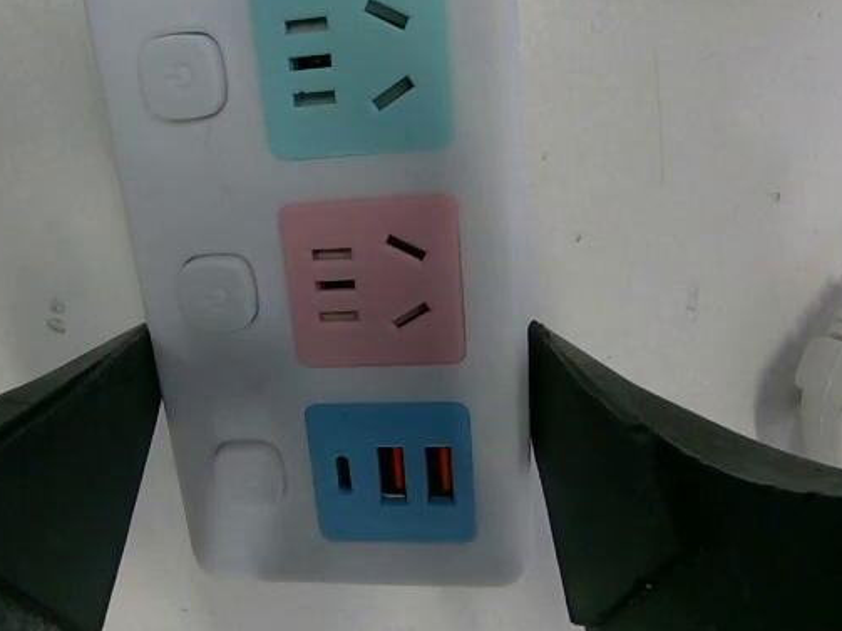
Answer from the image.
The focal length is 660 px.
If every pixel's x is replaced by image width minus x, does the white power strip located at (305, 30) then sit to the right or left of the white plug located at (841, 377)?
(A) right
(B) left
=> A
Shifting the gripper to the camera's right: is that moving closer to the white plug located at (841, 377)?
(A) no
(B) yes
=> B
